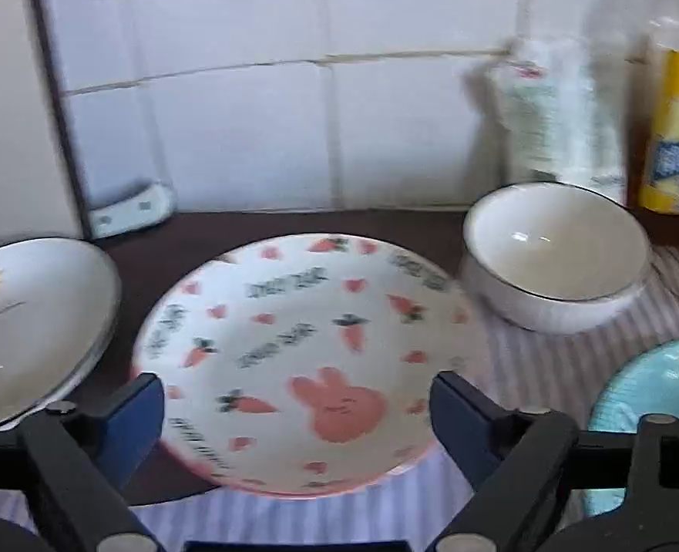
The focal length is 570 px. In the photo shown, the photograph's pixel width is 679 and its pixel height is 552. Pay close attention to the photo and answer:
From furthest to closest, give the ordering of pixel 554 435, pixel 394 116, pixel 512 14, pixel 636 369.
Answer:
pixel 394 116 > pixel 512 14 > pixel 636 369 > pixel 554 435

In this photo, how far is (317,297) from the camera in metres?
0.359

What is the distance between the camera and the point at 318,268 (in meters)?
0.370

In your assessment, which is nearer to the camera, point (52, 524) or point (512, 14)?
point (52, 524)

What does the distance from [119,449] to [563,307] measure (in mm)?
285

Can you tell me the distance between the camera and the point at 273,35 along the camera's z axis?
40.4 centimetres

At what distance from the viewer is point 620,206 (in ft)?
1.220

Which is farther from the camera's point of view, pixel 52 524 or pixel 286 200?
pixel 286 200

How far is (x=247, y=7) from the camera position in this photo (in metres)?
0.394

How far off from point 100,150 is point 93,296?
0.148 metres

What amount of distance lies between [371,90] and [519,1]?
0.132m

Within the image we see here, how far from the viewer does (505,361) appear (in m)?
0.343

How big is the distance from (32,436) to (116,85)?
0.419m

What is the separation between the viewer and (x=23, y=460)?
7.9 centimetres

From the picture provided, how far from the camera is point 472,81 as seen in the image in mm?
407

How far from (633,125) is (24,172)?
0.488 metres

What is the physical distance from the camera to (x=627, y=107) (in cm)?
39.6

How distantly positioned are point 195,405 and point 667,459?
260mm

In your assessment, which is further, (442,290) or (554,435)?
(442,290)

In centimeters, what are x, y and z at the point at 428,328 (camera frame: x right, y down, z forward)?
(5.1, 3.0, 32.4)

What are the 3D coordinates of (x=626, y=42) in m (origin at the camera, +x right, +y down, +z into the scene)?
(0.220, -0.174, 0.374)

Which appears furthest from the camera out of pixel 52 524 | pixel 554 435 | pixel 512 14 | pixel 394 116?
pixel 394 116

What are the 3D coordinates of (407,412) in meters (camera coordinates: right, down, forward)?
(0.035, 0.070, 0.288)
